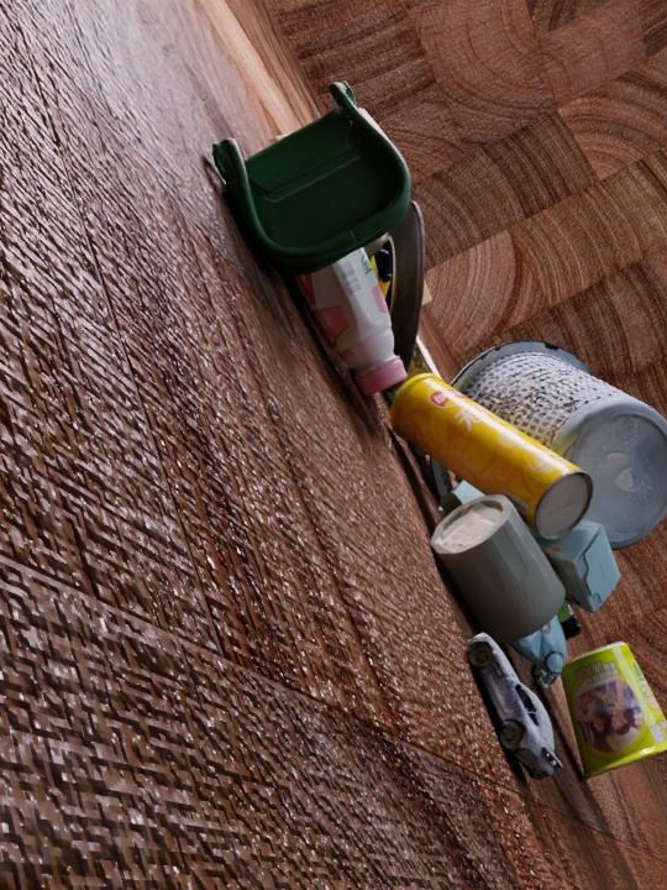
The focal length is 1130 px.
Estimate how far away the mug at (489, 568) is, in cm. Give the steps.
Edge pixels: (460, 505), (535, 631)
True span parallel to the image plane: about 13.0 cm
Span in the image = sqrt((535 - 460)^2 + (631 - 505)^2) = 147 px
Distance = focal length * true span / span in the image = 1130 * 13.0 / 147 = 99.9 cm
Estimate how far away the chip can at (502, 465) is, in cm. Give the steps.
Edge pixels: (397, 387), (583, 519)
True span parallel to the image plane: about 21.2 cm
Span in the image = sqrt((583 - 397)^2 + (519 - 387)^2) = 228 px
Distance = focal length * true span / span in the image = 1130 * 21.2 / 228 = 105.1 cm
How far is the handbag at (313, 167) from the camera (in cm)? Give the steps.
Edge pixels: (235, 220), (391, 141)
True span parallel to the image plane: about 13.2 cm
Span in the image = sqrt((391 - 235)^2 + (220 - 141)^2) = 175 px
Distance = focal length * true span / span in the image = 1130 * 13.2 / 175 = 85.2 cm
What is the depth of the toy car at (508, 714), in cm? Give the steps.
Edge pixels: (486, 633), (543, 778)
True span parallel to the image plane: about 11.8 cm
Span in the image = sqrt((543 - 486)^2 + (778 - 633)^2) = 156 px
Distance = focal length * true span / span in the image = 1130 * 11.8 / 156 = 85.5 cm
